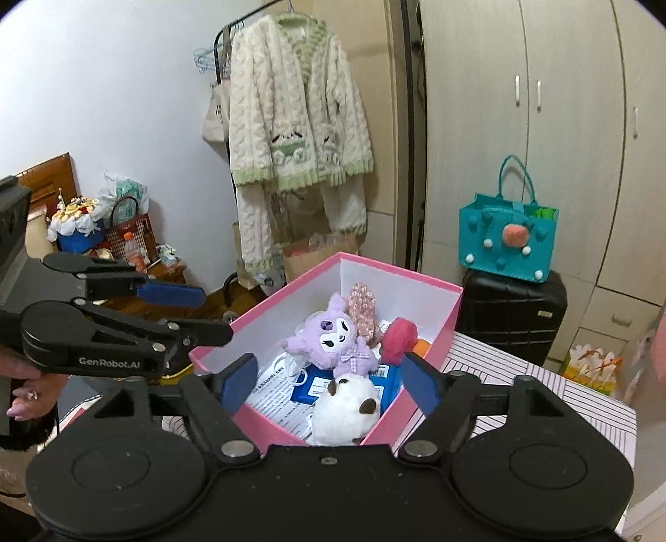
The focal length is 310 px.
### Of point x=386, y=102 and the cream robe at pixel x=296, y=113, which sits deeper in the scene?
point x=386, y=102

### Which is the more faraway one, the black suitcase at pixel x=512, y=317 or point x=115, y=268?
the black suitcase at pixel x=512, y=317

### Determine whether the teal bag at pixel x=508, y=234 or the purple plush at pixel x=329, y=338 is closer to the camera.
the purple plush

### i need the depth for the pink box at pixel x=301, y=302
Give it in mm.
431 mm

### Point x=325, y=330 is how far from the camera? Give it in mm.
352 mm

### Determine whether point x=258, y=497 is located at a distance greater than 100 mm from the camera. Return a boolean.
false

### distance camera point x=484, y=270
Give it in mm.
852 mm

